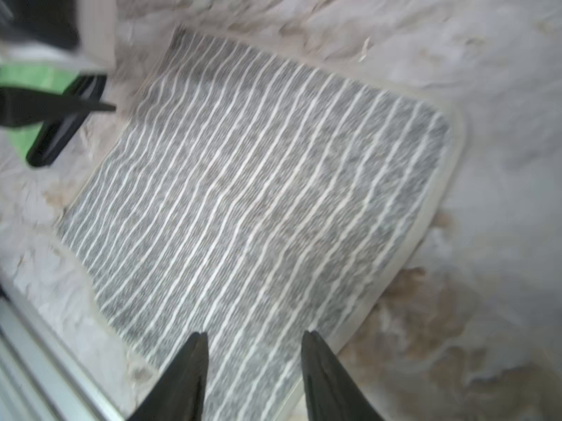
Which way the green dishcloth moves to reach the striped cloth near (236, 225), left or right in the image: right.
Vertical direction in the photo, the striped cloth near (236, 225) to the green dishcloth: up.
Pushing the green dishcloth to the striped cloth near (236, 225) moves it, in depth from the camera, closer
